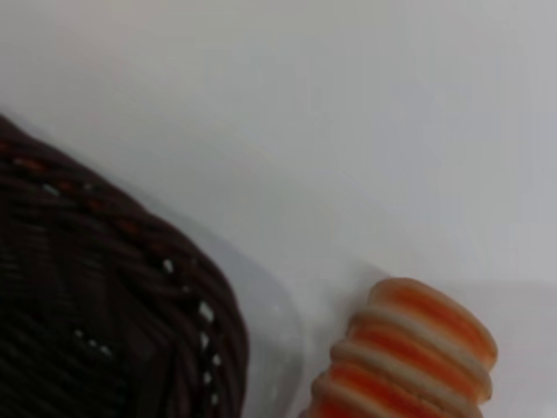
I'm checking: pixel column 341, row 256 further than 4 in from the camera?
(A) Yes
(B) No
A
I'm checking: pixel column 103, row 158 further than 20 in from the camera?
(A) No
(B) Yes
A
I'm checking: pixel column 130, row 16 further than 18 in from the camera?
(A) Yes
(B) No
B
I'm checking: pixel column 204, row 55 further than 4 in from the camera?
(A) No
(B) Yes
B
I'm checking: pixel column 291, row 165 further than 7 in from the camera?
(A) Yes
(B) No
A
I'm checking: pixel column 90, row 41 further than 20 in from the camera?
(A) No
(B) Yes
A
